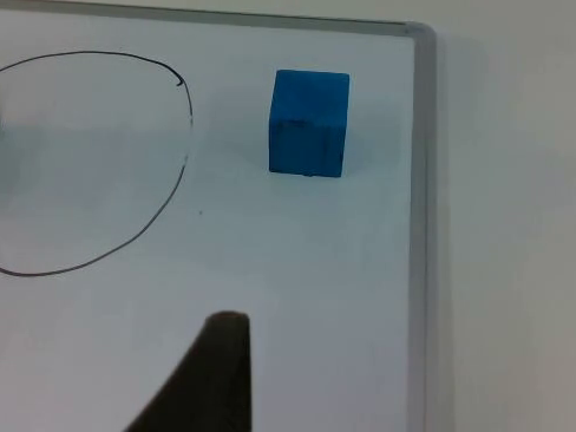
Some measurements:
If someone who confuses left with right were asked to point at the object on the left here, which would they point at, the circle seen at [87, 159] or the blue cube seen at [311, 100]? the blue cube
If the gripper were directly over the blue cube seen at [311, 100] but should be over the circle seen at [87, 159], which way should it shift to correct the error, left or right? left
